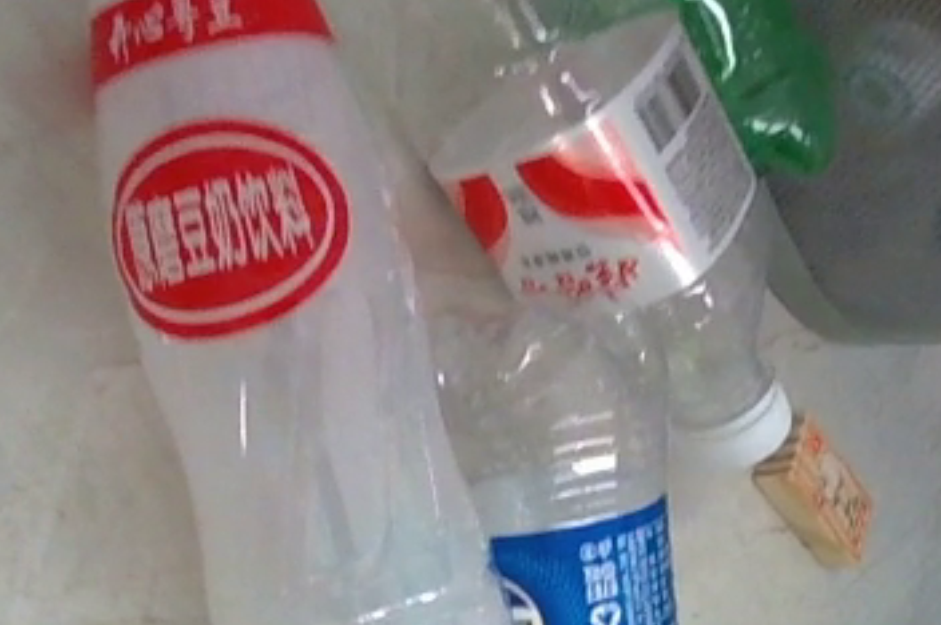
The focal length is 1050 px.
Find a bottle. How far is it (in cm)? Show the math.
Location: (260, 257)
Endpoints: (120, 264), (382, 190)
Apparent size = √((382 − 120)² + (264 − 190)²) = 272 px
Real size ≈ 4.8 cm
Distance from the camera = focal length × real size ÷ apparent size = 1050 × 4.8 ÷ 272 = 18.5 cm
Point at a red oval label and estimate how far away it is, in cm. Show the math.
Location: (231, 209)
Endpoints: (115, 253), (346, 195)
Apparent size = √((346 − 115)² + (253 − 195)²) = 238 px
Real size ≈ 4.2 cm
Distance from the camera = focal length × real size ÷ apparent size = 1050 × 4.2 ÷ 238 = 18.5 cm
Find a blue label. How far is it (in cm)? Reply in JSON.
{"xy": [586, 588], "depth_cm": 21.4}
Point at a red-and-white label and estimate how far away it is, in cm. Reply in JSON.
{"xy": [177, 17], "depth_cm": 18.1}
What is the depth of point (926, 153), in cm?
30.7
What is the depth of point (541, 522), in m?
0.21
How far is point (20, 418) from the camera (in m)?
0.19
